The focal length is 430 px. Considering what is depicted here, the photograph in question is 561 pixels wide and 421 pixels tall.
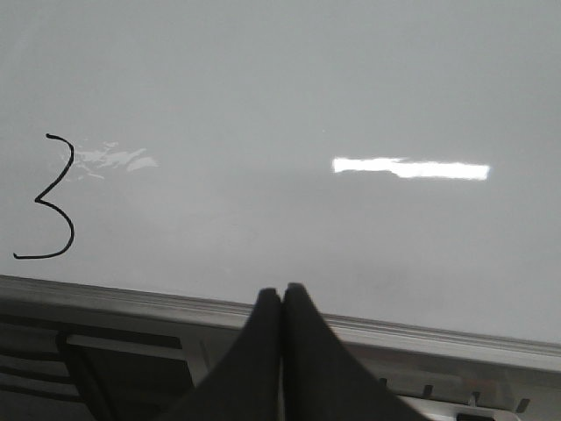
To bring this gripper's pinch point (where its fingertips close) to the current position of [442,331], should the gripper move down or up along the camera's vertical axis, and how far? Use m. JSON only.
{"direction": "down", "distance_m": 0.057}

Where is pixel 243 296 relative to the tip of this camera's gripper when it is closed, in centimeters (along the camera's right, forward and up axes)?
(-3.1, 20.3, -3.9)

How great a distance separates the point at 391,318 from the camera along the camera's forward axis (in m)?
0.300

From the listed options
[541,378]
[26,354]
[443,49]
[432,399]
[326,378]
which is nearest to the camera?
[326,378]

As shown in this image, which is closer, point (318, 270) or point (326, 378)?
point (326, 378)

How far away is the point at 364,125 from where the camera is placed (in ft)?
0.941

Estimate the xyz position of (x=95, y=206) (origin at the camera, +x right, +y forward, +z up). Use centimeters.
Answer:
(-14.8, 33.9, -0.4)

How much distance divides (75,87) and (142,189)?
9.5 cm

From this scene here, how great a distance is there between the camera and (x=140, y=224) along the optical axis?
331 mm

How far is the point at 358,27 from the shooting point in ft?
0.915

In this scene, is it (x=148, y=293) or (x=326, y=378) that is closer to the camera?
(x=326, y=378)

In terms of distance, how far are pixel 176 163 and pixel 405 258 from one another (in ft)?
0.584

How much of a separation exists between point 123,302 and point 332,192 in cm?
18.5

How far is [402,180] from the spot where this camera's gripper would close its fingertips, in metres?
0.192

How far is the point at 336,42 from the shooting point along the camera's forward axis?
0.929 ft

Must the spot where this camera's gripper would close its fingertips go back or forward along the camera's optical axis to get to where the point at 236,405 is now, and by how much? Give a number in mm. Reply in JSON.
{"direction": "back", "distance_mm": 52}

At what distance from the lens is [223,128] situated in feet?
1.014

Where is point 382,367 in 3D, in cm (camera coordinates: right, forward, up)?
(8.8, 38.7, -14.8)

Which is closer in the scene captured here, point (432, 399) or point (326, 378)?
point (326, 378)

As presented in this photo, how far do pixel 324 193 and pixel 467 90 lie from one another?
4.36 inches

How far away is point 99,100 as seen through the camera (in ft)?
1.083

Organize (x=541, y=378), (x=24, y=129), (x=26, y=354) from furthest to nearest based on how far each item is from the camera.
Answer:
(x=26, y=354) > (x=24, y=129) > (x=541, y=378)

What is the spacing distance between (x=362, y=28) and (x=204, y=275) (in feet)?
0.676

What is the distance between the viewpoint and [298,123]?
0.973ft

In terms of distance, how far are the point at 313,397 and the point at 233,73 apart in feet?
0.877

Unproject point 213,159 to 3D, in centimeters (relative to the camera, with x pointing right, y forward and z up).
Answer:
(-5.2, 31.4, 3.1)

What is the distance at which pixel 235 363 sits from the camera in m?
0.078
